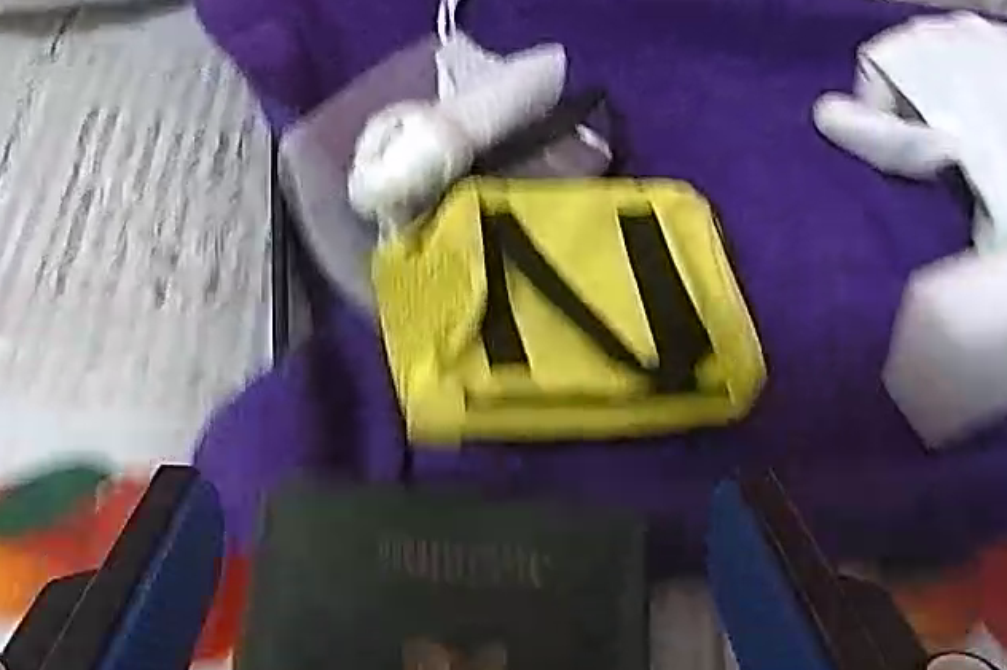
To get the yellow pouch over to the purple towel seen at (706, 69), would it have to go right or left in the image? Right
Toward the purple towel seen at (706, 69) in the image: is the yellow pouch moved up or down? Up
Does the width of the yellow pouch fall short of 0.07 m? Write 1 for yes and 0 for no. 0
